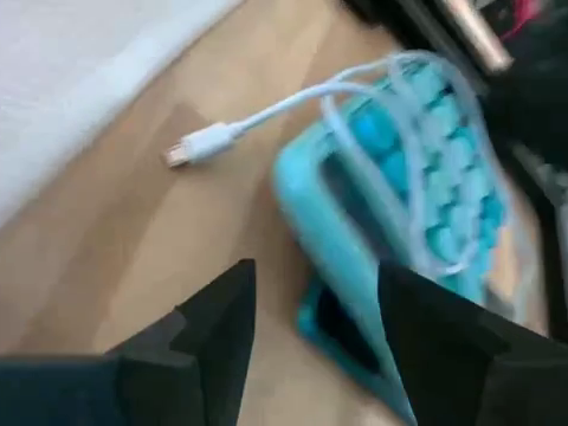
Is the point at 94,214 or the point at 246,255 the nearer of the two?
the point at 94,214

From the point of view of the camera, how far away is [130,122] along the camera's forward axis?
13.1 centimetres

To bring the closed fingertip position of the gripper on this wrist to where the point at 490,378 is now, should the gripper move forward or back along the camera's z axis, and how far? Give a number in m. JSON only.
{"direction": "back", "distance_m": 0.050}

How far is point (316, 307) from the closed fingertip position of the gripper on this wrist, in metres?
0.05

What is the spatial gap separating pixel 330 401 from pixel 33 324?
4.26 inches

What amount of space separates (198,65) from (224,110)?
0.02 meters

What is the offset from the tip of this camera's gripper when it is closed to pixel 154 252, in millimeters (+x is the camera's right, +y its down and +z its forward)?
(-52, -5, 15)

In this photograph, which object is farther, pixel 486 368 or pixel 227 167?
pixel 227 167

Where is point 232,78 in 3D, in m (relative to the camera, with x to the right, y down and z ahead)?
(-0.022, -0.058, 0.167)

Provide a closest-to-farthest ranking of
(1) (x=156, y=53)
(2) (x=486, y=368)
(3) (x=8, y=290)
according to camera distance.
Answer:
(2) (x=486, y=368) → (3) (x=8, y=290) → (1) (x=156, y=53)

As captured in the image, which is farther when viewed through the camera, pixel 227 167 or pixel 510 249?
pixel 510 249

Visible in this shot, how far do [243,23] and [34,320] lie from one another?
0.15 metres

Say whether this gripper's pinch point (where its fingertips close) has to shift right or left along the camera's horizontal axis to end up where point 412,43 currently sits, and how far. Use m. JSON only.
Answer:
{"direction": "right", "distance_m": 0.082}

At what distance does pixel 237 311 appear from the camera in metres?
0.08

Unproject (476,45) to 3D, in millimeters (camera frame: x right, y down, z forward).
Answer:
(166, -145, 331)

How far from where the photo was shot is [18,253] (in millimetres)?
101

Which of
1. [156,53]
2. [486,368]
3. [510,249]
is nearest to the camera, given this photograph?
[486,368]

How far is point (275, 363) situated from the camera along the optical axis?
0.464 ft

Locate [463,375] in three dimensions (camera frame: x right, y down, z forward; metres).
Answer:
(0.031, 0.028, 0.066)

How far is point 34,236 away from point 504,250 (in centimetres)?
30.8

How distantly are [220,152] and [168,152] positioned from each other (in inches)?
0.84

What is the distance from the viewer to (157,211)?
129 mm

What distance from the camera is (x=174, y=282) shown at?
0.13 meters

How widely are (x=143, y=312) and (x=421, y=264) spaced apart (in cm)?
10.2

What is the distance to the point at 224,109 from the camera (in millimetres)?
159

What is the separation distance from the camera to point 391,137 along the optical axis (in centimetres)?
15.6

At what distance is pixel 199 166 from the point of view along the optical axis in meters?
0.14
